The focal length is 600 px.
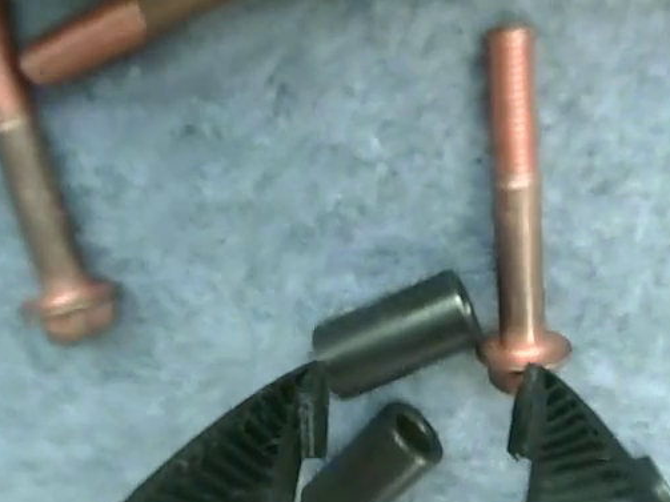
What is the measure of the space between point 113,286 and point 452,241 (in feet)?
0.26

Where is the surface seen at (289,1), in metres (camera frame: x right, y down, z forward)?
(-0.009, -0.048, 0.120)

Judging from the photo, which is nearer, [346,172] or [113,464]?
[346,172]

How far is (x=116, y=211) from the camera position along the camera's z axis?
0.454 ft

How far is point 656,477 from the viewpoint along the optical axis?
142 millimetres

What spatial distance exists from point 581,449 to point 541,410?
1.2cm

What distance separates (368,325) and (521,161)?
0.05m

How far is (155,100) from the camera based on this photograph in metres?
0.13

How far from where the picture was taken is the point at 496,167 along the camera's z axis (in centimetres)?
12.0

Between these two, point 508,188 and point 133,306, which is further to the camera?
point 133,306

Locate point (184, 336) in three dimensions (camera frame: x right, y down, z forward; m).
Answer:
(-0.036, 0.021, 0.147)

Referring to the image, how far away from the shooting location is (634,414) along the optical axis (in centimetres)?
14.1

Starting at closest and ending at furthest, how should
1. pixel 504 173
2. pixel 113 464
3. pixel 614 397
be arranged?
pixel 504 173
pixel 614 397
pixel 113 464

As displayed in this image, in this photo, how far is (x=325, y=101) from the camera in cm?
12.5

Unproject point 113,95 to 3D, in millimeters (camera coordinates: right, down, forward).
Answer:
(-46, -32, 130)

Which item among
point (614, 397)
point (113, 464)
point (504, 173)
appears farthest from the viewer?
point (113, 464)

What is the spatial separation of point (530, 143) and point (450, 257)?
1.20 inches

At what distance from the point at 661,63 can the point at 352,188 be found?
66mm

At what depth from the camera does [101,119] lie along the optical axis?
5.19 inches

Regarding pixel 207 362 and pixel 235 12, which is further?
pixel 207 362

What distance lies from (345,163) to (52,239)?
0.06m

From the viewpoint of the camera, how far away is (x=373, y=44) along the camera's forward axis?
0.12 meters

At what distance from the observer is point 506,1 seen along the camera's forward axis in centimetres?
11.5
